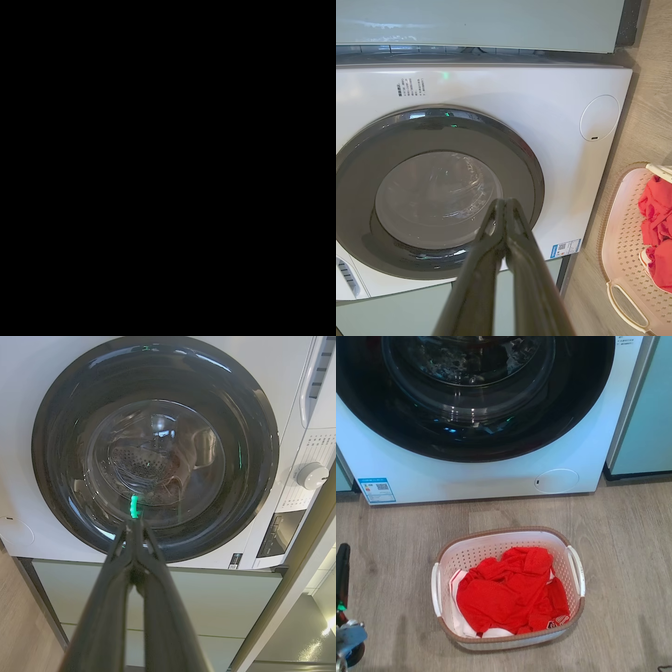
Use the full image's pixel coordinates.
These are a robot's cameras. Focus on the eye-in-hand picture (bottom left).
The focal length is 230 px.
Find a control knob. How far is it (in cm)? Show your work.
Position in the image: (312, 475)
Endpoints: (304, 487), (320, 463)
Span in the image = sqrt((320 - 304)^2 + (487 - 463)^2) = 29 px
True span: about 5.1 cm
Distance from the camera = focal length * true span / span in the image = 230 * 5.1 / 29 = 40.4 cm
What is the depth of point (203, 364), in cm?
32.8
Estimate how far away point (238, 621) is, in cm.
79.2
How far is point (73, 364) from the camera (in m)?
0.36
